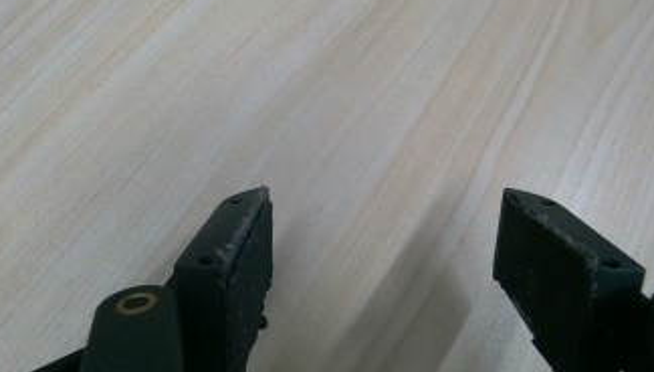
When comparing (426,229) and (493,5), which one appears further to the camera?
(493,5)

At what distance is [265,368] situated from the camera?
0.355 ft

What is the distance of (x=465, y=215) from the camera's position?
125mm

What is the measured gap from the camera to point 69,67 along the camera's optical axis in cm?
13.3

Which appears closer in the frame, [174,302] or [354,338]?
[174,302]

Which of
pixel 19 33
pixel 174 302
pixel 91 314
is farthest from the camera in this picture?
pixel 19 33

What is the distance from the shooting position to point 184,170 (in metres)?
0.12

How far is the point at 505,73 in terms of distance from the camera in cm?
14.2

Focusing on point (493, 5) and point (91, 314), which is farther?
point (493, 5)

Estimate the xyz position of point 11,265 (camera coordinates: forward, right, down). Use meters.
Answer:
(0.113, -0.079, 0.020)

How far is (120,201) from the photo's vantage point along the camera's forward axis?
0.12 m

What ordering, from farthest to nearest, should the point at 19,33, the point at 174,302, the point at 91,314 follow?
the point at 19,33 > the point at 91,314 > the point at 174,302

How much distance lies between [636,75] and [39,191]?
0.620 ft

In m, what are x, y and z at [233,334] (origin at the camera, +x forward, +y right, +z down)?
(0.069, -0.015, 0.023)

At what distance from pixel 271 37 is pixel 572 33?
104 millimetres

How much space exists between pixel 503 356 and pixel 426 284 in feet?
0.09

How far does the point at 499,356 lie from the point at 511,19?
111 millimetres

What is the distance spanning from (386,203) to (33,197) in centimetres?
9.5

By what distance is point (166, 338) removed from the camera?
5.7cm

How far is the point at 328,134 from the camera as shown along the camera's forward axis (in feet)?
0.43

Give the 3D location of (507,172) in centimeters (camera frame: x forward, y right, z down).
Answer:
(13.0, 5.5, -0.4)

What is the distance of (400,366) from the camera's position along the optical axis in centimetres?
11.0
